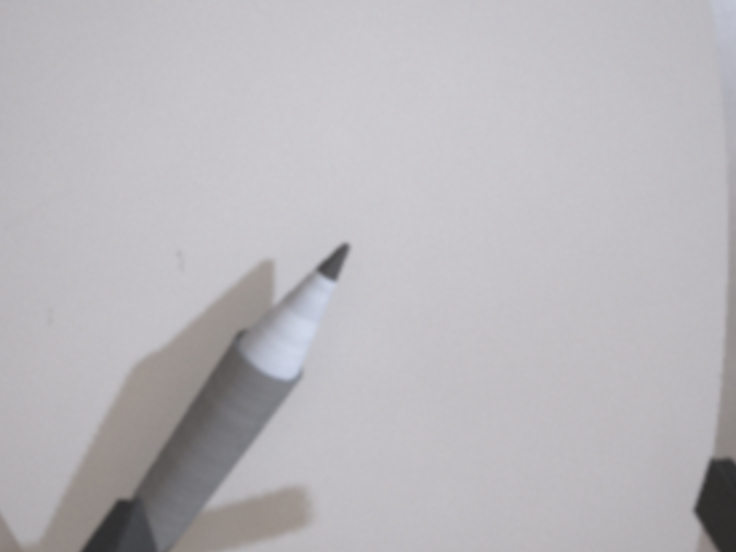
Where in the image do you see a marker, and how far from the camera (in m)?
[233,406], 0.122 m

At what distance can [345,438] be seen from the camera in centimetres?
14.5

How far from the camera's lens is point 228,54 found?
113mm

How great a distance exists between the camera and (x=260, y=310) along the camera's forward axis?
13.2 centimetres

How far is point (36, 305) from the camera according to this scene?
132 mm

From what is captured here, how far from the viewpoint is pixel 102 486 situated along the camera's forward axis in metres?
0.151

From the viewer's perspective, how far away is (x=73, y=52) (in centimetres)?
11.1
